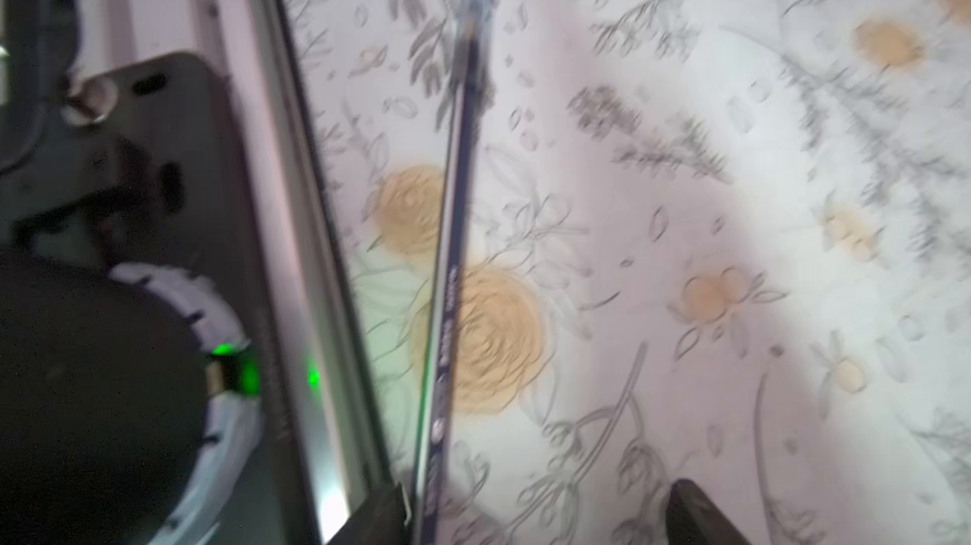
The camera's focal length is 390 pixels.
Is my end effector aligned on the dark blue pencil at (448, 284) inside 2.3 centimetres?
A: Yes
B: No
B
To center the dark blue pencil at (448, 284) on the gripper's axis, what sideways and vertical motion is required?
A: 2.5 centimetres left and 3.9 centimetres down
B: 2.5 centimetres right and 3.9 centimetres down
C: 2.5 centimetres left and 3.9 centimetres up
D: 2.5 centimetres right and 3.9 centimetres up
C
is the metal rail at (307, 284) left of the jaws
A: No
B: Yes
B
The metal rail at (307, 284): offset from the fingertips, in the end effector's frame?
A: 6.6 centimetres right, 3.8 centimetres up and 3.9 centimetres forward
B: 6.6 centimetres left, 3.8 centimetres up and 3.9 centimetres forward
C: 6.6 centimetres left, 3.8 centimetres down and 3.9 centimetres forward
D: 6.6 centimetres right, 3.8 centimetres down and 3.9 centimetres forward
B
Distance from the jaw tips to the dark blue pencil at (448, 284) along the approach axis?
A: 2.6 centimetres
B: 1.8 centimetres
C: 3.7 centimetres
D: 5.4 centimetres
C
